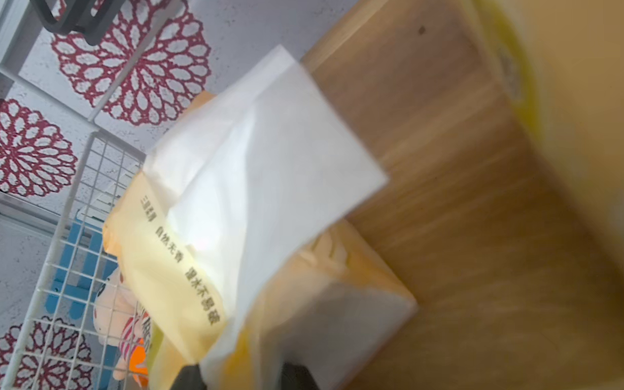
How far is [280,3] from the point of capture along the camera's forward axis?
1.443 ft

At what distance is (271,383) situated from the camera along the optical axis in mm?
87

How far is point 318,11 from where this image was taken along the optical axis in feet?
1.52

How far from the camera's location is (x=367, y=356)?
0.11 metres

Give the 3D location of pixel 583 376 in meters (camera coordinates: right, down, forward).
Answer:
(0.055, 0.036, 0.085)

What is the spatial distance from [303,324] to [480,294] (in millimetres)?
49

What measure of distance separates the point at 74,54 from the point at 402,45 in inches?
17.39

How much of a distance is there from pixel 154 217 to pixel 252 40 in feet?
1.37

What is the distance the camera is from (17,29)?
33.7 centimetres

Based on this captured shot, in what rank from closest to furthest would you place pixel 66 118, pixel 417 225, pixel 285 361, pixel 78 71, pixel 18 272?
pixel 285 361
pixel 417 225
pixel 78 71
pixel 66 118
pixel 18 272

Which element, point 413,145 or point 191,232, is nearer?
point 191,232

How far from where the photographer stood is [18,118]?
0.44m

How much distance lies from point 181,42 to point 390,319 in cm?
44.1

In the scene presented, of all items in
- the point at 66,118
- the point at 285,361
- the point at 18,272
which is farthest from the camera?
the point at 18,272

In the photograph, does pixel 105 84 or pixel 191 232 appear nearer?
pixel 191 232

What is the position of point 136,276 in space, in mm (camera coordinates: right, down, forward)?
(-53, 23, 94)

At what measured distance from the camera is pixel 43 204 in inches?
22.15

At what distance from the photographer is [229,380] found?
0.08 meters

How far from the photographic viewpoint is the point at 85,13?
282mm

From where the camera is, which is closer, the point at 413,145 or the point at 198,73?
the point at 413,145

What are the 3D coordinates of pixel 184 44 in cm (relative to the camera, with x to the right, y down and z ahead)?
(-17.4, -19.0, 43.4)

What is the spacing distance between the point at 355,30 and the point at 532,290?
144 mm

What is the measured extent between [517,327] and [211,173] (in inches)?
3.31
